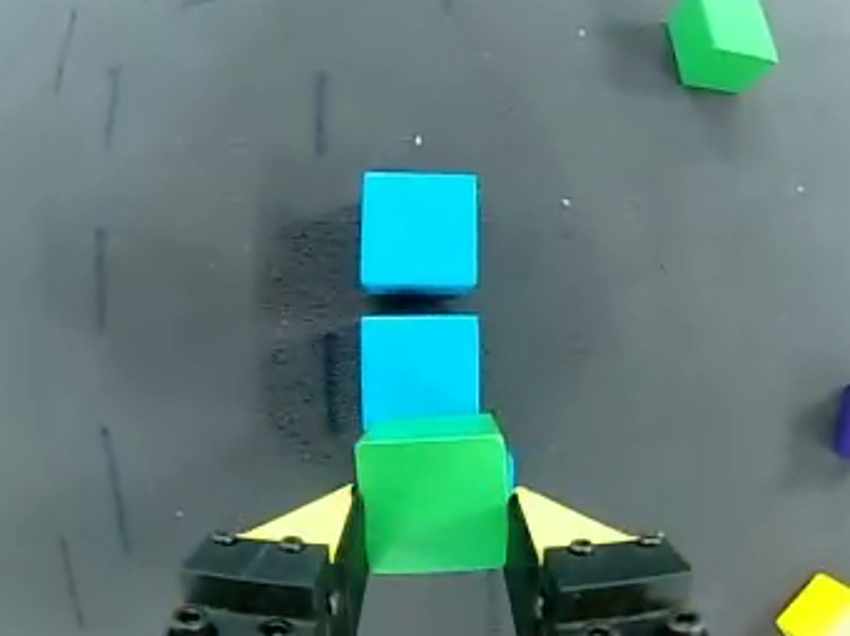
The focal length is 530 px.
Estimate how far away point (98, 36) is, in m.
0.167
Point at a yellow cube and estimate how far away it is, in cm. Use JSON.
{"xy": [828, 619], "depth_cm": 13.5}
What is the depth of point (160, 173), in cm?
16.3
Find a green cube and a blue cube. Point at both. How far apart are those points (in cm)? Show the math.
Green cube: at (429, 472), depth ≈ 10.1 cm
Blue cube: at (420, 215), depth ≈ 13.5 cm
Gap in the image plane ≈ 5.6 cm
Depth gap = 13.5 − 10.1 = 3.4 cm
Straight-line distance = √(gap in the image plane² + depth gap²) = √(5.6² + 3.4²) = 6.6 cm
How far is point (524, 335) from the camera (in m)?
0.164
